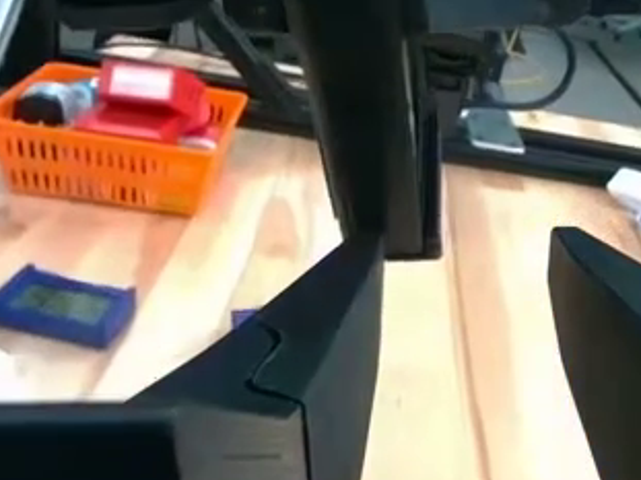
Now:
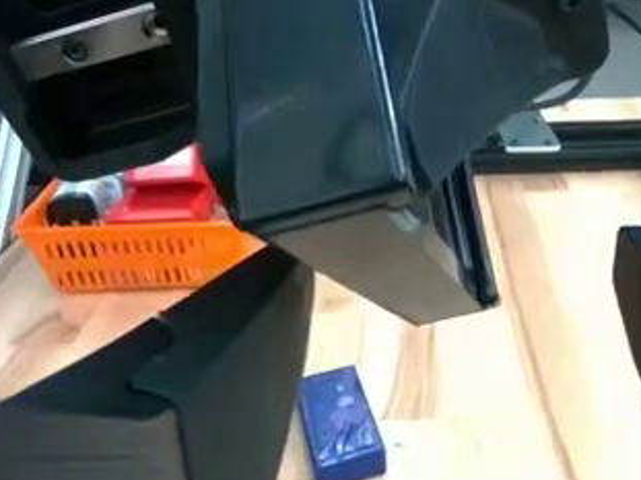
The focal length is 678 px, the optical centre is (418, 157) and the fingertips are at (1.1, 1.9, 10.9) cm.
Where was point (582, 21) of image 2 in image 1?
out of view
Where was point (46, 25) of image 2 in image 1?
out of view
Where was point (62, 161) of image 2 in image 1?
[66, 8]
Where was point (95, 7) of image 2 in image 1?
out of view
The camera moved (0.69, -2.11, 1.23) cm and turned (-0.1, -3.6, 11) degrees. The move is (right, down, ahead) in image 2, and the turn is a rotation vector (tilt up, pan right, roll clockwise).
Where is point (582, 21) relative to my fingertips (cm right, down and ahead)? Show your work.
Same point in image 1: out of view, so can't triangulate
Depth ≈ 12.1 cm
Right of the camera = (x - centre x) * depth / focal length = (582 - 418) * 12.1 / 678 = 2.9 cm
Down from the camera = (y - centre y) * depth / focal length = (21 - 157) * 12.1 / 678 = -2.4 cm
From the fingertips = (right, down, depth) - fingertips = (2.9, -2.4, 12.1) - (1.1, 1.9, 10.9) = (1.8, -4.3, 1.2) cm
Between the fingers? no
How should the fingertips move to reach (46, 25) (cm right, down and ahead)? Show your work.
Same point in image 1: out of view, so can't triangulate
Depth ≈ 14.6 cm
Right of the camera = (x - centre x) * depth / focal length = (46 - 418) * 14.6 / 678 = -8.0 cm
Down from the camera = (y - centre y) * depth / focal length = (25 - 157) * 14.6 / 678 = -2.8 cm
From the fingertips = (right, down, depth) - fingertips = (-8.0, -2.8, 14.6) - (1.1, 1.9, 10.9) = (-9.1, -4.7, 3.7) cm
Between the fingers? no
